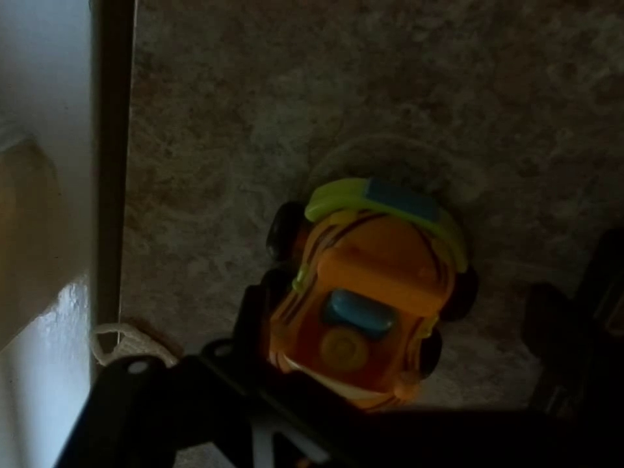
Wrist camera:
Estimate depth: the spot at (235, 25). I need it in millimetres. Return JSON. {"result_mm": 200}
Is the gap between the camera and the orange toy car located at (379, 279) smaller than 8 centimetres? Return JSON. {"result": false}
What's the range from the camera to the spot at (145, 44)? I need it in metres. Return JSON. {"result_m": 0.213}
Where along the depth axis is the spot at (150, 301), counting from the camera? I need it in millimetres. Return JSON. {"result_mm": 293}
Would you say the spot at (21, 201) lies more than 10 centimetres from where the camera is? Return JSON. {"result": true}
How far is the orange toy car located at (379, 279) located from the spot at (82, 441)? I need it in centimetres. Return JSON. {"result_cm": 11.3}
